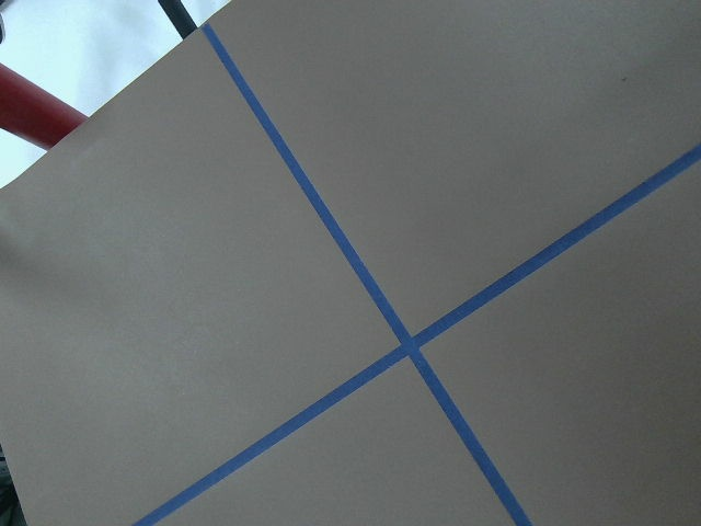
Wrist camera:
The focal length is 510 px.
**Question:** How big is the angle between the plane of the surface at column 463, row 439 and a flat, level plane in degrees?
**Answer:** Roughly 0°

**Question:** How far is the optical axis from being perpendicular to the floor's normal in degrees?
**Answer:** Roughly 70°

